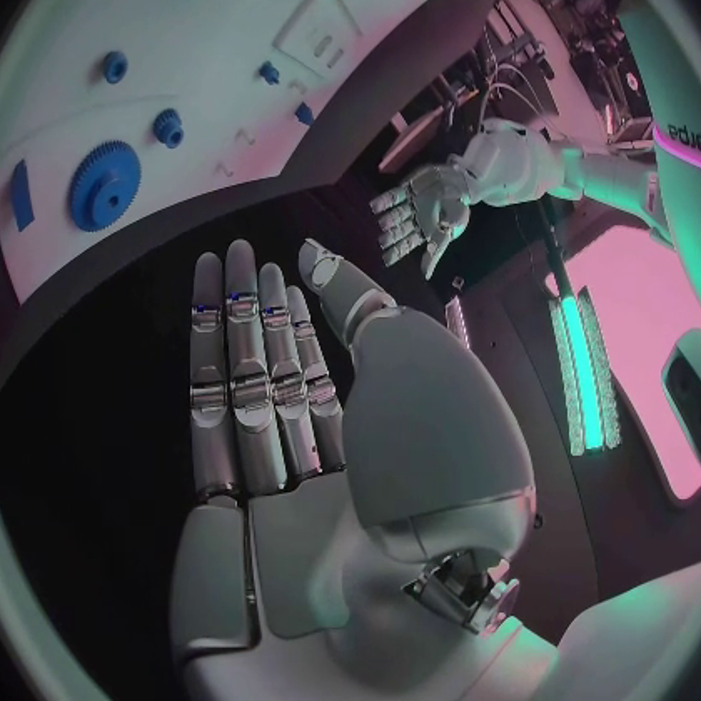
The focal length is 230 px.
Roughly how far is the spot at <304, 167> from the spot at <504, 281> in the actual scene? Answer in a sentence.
In the real scene, the spot at <304, 167> and the spot at <504, 281> are separated by 2.56 m, point to point.
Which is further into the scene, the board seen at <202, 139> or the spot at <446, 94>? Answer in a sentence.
Of the board seen at <202, 139> and the spot at <446, 94>, the one with the larger depth is the spot at <446, 94>.
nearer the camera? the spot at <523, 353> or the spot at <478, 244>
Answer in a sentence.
In this photo, of the spot at <523, 353> and the spot at <478, 244>, the one closer to the camera is the spot at <523, 353>.
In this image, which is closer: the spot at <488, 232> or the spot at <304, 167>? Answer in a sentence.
Between the spot at <488, 232> and the spot at <304, 167>, the one closer to the camera is the spot at <304, 167>.
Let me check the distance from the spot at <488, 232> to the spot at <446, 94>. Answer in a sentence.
The vector from the spot at <488, 232> to the spot at <446, 94> has a length of 1.79 m.
